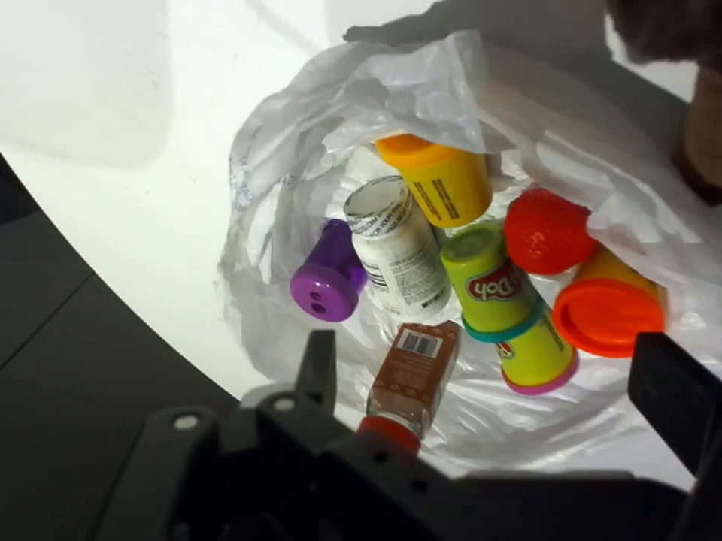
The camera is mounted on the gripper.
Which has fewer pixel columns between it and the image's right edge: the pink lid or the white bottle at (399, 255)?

the pink lid

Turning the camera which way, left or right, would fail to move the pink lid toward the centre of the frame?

left

